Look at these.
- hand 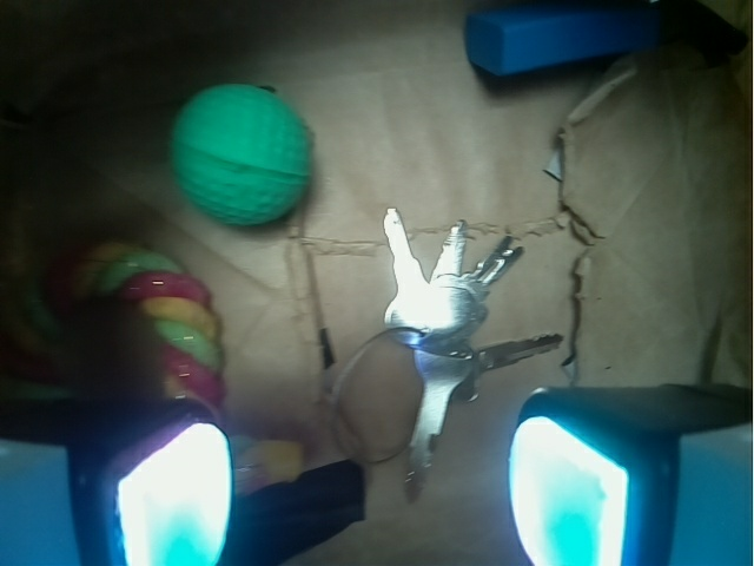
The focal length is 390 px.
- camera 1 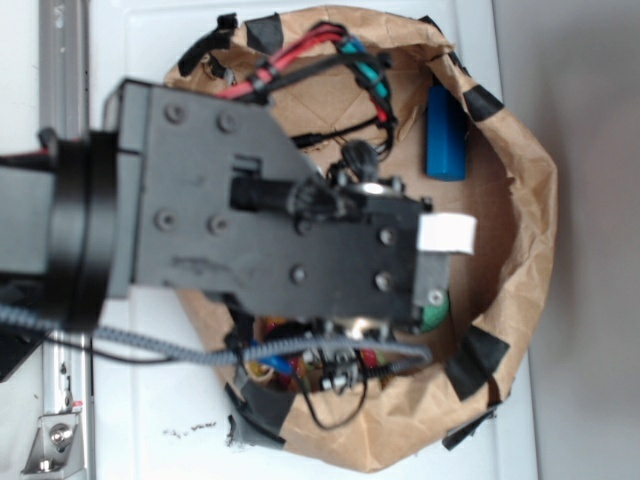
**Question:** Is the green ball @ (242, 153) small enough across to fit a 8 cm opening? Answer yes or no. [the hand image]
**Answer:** Yes.

